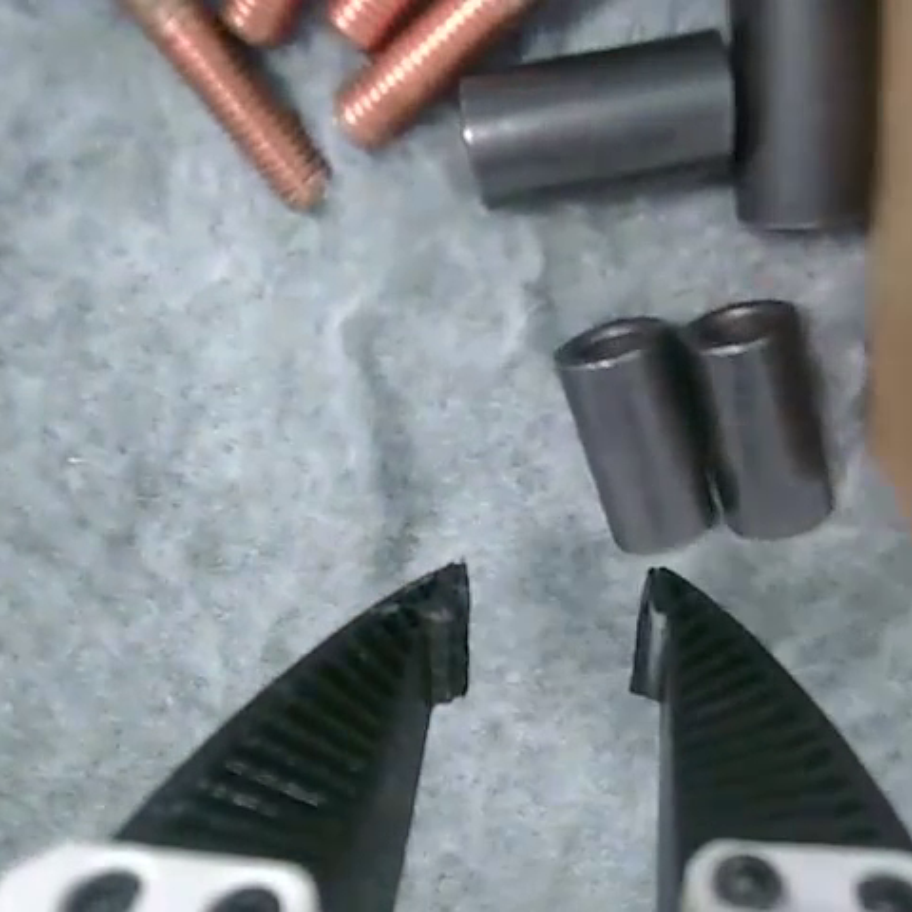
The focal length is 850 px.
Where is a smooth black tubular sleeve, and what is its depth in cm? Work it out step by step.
Pixel: (641, 109)
Endpoints: (465, 136), (734, 99)
Size in the image = √((734 - 465)² + (136 - 99)²) = 272 px
Physical size ≈ 3.4 cm
Distance from the camera = focal length · physical size / size in the image = 850 · 3.4 / 272 = 10.6 cm
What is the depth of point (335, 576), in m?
0.151
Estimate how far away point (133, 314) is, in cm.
13.1
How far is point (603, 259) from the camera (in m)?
0.129
